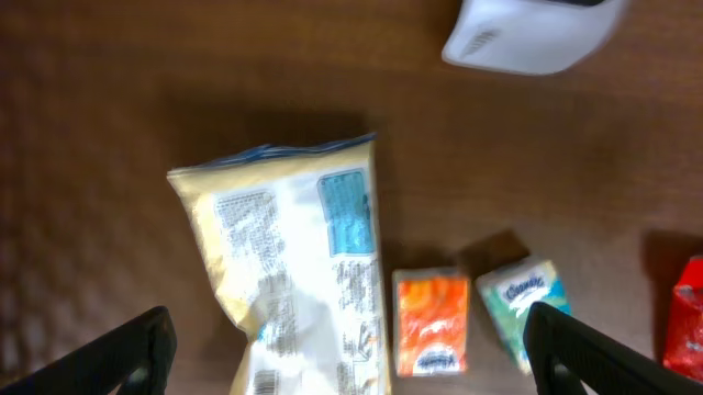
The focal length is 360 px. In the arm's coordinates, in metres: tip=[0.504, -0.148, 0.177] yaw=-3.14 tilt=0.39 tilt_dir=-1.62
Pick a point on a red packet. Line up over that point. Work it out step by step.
Red packet: pixel (684, 334)
Going straight down, the gripper lands at: (346, 233)
Offset right in the picture ≈ 0.263 m
Offset up in the picture ≈ -0.079 m
Picture right, in the arm's axes = (cos(yaw), sin(yaw)) = (cos(-3.14), sin(-3.14)) = (-1.000, -0.002)
Picture up, in the arm's axes = (-sin(yaw), cos(yaw)) = (0.002, -1.000)
Move = offset right * picture right + offset up * picture up = 0.263 * (-1.000, -0.002) + (-0.079) * (0.002, -1.000) = (-0.263, 0.078) m
Goal = tip + move = (0.504, -0.148) + (-0.263, 0.078) = (0.241, -0.070) m
Distance to move = sqrt((-0.263)^2 + 0.078^2) = 0.274 m
Already lined up (within 0.02 m)? 0.274 >= 0.02, so no
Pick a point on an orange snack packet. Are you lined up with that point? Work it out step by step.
Orange snack packet: pixel (431, 290)
Going straight down, the gripper lands at: (346, 233)
Offset right in the picture ≈ 0.061 m
Offset up in the picture ≈ -0.042 m
Picture right, in the arm's axes = (cos(yaw), sin(yaw)) = (cos(-3.14), sin(-3.14)) = (-1.000, -0.002)
Picture up, in the arm's axes = (-sin(yaw), cos(yaw)) = (0.002, -1.000)
Move = offset right * picture right + offset up * picture up = 0.061 * (-1.000, -0.002) + (-0.042) * (0.002, -1.000) = (-0.061, 0.042) m
Goal = tip + move = (0.504, -0.148) + (-0.061, 0.042) = (0.443, -0.106) m
Distance to move = sqrt((-0.061)^2 + 0.042^2) = 0.074 m
Lined up (within 0.02 m)? 0.074 >= 0.02, so no
